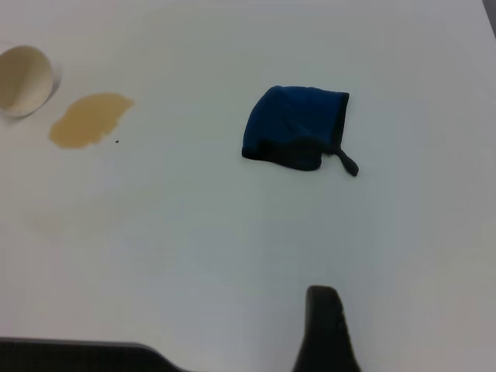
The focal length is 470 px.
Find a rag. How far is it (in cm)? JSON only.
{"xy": [290, 128], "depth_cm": 60.3}
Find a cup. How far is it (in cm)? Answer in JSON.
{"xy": [24, 80], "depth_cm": 63.0}
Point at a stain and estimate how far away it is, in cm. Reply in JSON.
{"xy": [88, 120], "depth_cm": 61.6}
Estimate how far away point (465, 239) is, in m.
0.521
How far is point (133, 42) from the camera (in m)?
0.697
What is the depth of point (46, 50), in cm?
68.7
